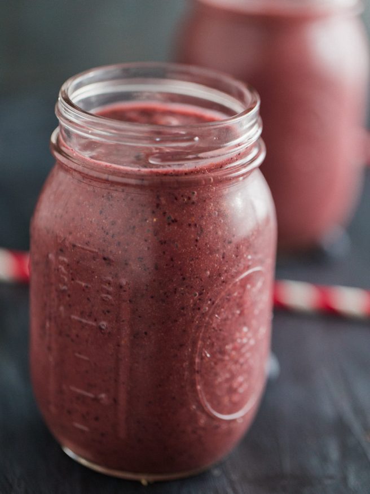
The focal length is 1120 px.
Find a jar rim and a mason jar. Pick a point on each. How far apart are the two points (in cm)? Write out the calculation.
Jar rim: at (151, 136), depth: about 34.5 cm
Mason jar: at (152, 269), depth: about 35.2 cm
Gap across the image: about 4.1 cm
Depth gap = 35.2 - 34.5 = 0.7 cm
Straight-line distance = sqrt(gap across the image^2 + depth gap^2) = sqrt(4.1^2 + 0.7^2) = 4.2 cm
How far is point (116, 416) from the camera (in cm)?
37.3
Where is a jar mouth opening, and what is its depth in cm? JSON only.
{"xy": [154, 91], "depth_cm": 40.4}
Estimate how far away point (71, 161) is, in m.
0.36
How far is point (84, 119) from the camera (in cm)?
35.3
